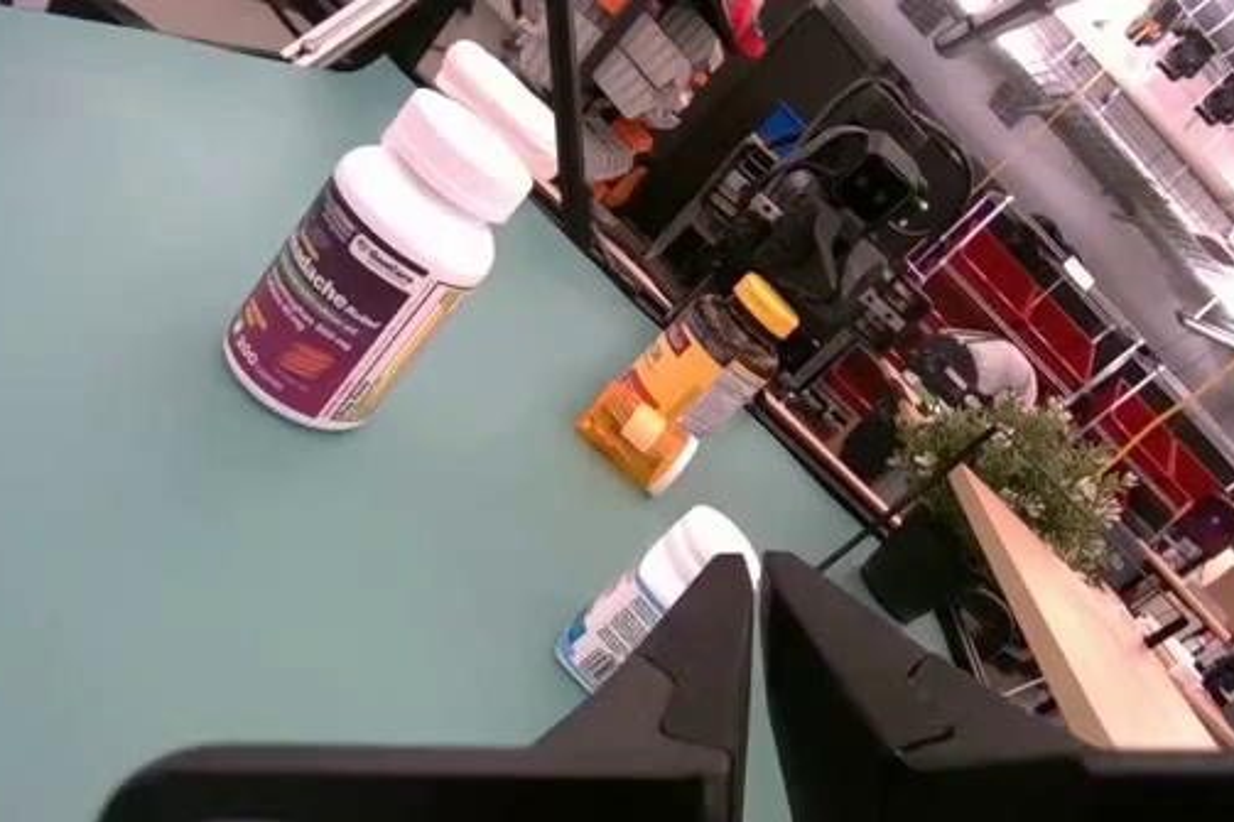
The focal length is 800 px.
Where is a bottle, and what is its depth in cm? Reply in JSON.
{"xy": [599, 641], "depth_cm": 31.9}
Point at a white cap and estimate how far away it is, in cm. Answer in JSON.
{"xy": [457, 155], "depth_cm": 27.8}
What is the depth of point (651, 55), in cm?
254.7
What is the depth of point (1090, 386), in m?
4.253
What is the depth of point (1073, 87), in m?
3.992
